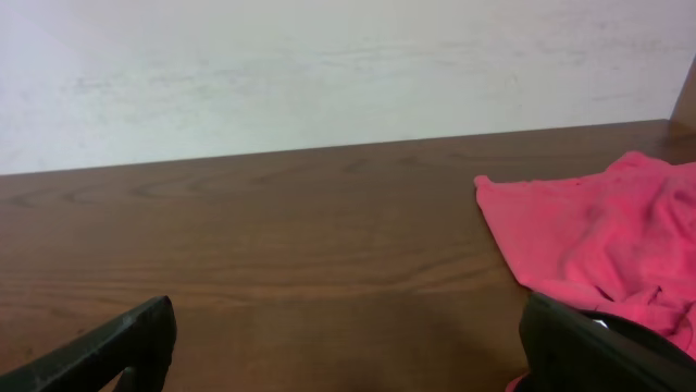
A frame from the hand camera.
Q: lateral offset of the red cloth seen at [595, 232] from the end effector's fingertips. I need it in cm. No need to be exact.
Lining my fingers up with the red cloth takes a sideways move of 26 centimeters right.

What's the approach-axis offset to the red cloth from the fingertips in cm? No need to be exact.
For the fingertips to be even with the red cloth, the arm must advance 25 centimeters.

